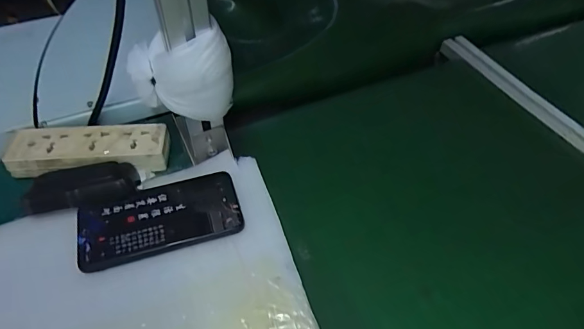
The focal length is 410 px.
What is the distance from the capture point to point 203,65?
1.197 feet

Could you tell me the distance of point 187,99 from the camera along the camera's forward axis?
38.9cm

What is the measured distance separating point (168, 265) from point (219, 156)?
0.136 meters

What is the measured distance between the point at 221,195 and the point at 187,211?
3.8cm

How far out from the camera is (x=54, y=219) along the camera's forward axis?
1.333ft

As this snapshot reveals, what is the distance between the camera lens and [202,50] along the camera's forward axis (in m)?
0.358

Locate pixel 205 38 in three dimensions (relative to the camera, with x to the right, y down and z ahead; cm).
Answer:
(-7.7, -11.2, 35.8)

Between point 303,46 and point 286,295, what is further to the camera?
point 303,46

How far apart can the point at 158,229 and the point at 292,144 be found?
0.262 m

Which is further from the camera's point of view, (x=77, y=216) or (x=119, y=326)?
(x=77, y=216)

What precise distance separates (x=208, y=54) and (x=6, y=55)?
1.378 ft

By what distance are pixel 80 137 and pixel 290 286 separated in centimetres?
29.8

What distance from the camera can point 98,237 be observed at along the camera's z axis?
0.386m

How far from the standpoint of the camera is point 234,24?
2.107 feet

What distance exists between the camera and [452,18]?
26.69 inches

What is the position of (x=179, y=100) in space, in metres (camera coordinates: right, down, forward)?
(-0.109, -0.062, 0.392)

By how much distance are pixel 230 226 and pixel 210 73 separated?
0.485ft

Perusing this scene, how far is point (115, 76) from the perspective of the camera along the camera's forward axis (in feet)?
1.563

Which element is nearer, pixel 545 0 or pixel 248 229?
pixel 248 229

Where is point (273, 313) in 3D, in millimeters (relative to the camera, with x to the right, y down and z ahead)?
(-16, 128, 351)

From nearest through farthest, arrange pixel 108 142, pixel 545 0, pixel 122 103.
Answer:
pixel 108 142, pixel 122 103, pixel 545 0

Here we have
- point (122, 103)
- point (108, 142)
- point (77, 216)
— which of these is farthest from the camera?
point (122, 103)

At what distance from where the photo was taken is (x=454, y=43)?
0.668 metres
